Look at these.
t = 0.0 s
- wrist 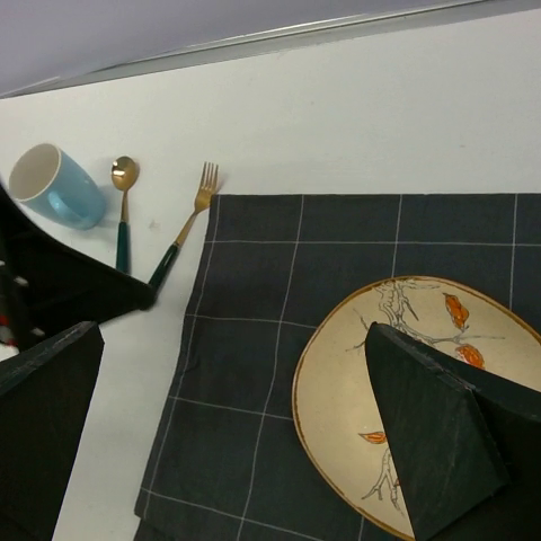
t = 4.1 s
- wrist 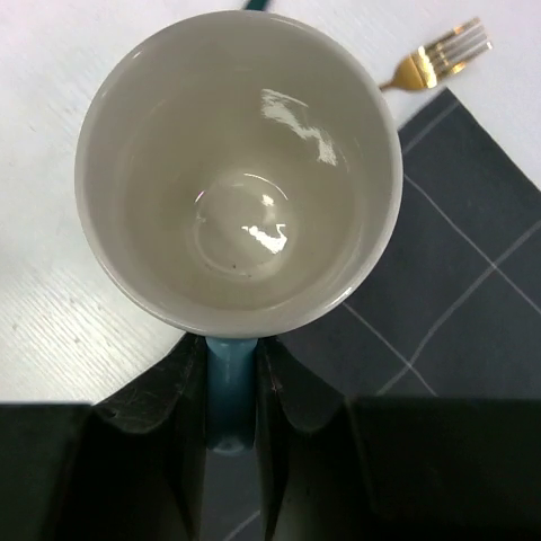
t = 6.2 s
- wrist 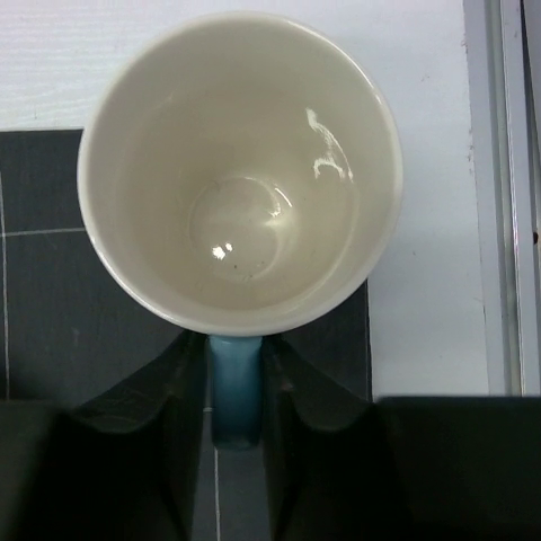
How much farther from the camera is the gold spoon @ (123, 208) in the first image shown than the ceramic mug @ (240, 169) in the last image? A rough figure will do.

0.42 m.

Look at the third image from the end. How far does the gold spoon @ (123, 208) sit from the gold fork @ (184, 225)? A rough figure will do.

0.10 m.

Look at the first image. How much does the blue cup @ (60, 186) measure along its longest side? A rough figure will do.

0.12 m.

